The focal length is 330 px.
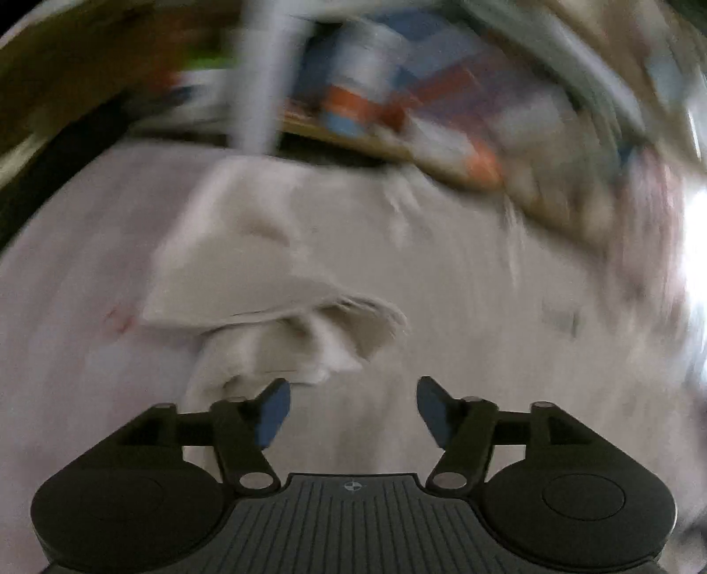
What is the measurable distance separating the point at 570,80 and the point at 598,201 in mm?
225

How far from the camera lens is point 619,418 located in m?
0.23

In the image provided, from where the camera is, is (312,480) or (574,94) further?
(574,94)

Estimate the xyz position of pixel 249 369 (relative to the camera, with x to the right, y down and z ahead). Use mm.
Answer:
(-56, 36, 169)

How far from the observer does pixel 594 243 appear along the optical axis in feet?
1.59

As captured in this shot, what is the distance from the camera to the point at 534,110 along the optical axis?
15.11 inches

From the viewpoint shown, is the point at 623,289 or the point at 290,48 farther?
the point at 623,289

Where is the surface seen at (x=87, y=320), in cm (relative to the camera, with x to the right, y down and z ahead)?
(-17.2, 1.1, 16.2)

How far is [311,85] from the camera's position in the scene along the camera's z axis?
372 mm

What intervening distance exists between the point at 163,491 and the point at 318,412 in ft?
0.42

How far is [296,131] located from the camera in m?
0.37

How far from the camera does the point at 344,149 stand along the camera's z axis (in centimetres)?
41.4

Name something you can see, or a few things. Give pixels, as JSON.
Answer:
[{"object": "crumpled sleeve", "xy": [274, 309]}]

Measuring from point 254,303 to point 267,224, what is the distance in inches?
3.78

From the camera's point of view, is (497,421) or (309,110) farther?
(309,110)

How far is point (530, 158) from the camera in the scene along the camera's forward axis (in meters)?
0.45

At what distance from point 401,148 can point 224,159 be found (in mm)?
217

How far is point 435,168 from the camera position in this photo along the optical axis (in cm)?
40.6
